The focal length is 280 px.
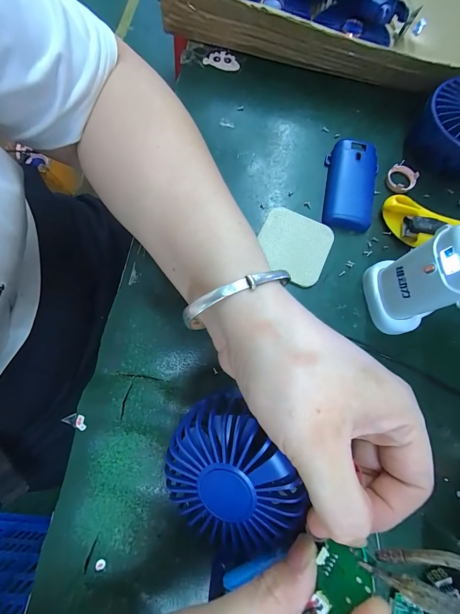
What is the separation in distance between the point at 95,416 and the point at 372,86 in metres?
0.422

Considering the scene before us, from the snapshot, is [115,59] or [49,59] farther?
[115,59]

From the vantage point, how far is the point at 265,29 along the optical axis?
0.272 m

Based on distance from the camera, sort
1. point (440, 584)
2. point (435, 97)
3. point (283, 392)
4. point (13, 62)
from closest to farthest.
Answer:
point (283, 392) → point (13, 62) → point (440, 584) → point (435, 97)

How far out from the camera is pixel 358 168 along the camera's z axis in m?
0.266

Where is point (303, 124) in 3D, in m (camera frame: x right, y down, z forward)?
(0.078, -0.194, 0.292)

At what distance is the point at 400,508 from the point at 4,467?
0.333 meters

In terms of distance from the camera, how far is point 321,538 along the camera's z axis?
133 mm

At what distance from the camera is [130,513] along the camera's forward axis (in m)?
0.197

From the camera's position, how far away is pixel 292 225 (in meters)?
0.260

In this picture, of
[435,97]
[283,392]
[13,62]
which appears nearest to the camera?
[283,392]

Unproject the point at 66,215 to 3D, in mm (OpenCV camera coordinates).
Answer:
(-223, -124, 377)

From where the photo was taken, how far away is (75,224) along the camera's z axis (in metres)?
0.376

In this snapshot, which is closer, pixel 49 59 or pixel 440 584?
pixel 49 59

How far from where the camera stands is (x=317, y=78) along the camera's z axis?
0.307 meters

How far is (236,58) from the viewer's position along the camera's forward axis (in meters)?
0.304

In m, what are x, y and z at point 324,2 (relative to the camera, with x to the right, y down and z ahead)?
(0.111, -0.359, 0.325)

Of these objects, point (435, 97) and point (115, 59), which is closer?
point (115, 59)

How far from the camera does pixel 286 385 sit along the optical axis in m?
0.112

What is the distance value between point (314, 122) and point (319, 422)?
31.0 cm

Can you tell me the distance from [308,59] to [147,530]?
1.486 ft

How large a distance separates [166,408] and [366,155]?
0.295 meters

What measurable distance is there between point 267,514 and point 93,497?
0.132 m
